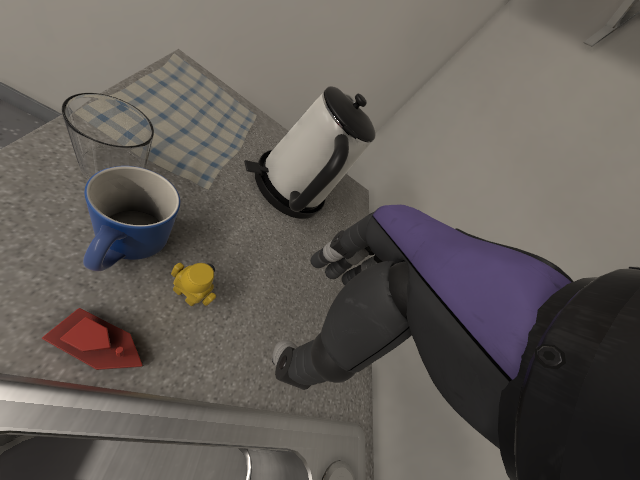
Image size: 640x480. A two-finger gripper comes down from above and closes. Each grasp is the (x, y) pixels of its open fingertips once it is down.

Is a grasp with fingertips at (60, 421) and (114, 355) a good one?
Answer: No

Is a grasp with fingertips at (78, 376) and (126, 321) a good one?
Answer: Yes

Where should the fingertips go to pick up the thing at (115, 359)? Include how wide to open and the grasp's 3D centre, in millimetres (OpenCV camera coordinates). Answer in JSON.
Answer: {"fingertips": [[74, 375], [128, 320]], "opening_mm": 60, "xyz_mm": [-231, 113, 242]}

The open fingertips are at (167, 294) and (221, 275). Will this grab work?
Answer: Yes

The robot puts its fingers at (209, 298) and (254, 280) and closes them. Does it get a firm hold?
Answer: No

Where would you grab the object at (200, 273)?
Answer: [[169, 290], [219, 276]]

